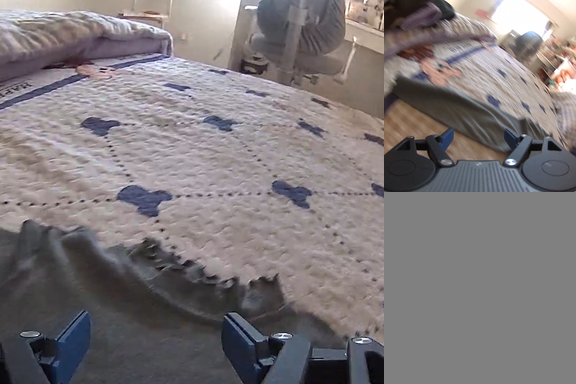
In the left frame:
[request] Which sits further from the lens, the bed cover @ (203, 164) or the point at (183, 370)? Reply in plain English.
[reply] As for the point at (183, 370) and the bed cover @ (203, 164), the farther away is the bed cover @ (203, 164).
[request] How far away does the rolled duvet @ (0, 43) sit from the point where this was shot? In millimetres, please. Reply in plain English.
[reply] The distance between the lens and the rolled duvet @ (0, 43) is 650 millimeters.
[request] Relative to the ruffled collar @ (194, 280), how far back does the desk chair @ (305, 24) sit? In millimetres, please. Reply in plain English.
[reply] The additional distance from the camera to the desk chair @ (305, 24), beyond the ruffled collar @ (194, 280), is 1057 millimeters.
